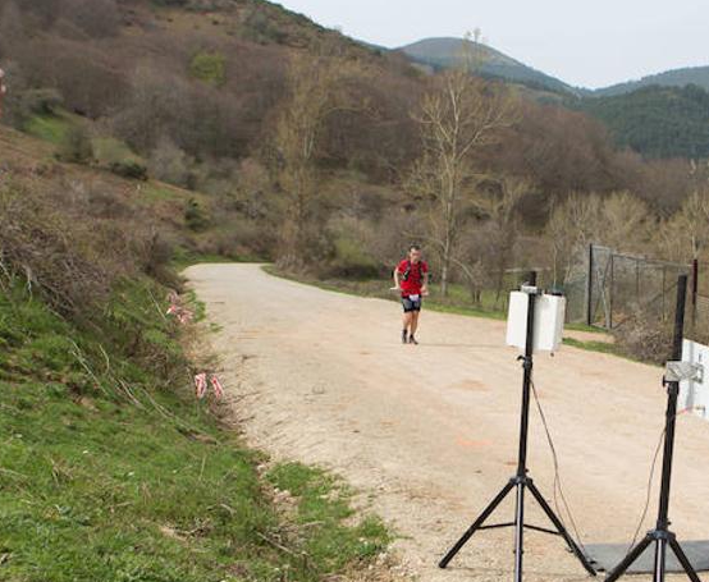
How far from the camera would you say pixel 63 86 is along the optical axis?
3087 inches

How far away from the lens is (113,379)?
12.7 meters

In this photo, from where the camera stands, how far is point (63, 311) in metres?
14.8

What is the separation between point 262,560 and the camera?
716 cm

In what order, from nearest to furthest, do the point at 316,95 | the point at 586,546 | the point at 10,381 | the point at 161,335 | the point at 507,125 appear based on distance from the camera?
1. the point at 586,546
2. the point at 10,381
3. the point at 161,335
4. the point at 507,125
5. the point at 316,95

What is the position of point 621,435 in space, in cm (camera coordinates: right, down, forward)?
(341, 185, 1219)

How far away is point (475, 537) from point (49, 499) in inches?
135

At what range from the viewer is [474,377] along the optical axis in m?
16.0

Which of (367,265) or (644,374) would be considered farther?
(367,265)

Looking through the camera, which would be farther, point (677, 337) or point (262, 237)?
point (262, 237)

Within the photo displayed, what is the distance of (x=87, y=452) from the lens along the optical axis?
883 centimetres

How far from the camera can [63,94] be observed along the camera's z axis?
77.6 meters

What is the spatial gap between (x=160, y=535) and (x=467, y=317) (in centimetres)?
2022

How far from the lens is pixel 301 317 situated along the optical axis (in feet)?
77.2

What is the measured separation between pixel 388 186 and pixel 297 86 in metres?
20.6

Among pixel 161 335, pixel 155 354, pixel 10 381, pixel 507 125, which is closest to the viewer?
pixel 10 381

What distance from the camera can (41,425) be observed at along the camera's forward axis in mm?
9292

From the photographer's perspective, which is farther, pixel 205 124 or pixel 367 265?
pixel 205 124

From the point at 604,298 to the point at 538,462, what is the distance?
18.1 m

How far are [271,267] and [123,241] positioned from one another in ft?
54.0

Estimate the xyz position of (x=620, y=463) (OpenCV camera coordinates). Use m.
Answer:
(2.97, 1.94, 10.68)

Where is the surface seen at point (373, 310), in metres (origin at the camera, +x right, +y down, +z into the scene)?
(0.52, 0.55, 27.02)

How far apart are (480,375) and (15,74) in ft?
221
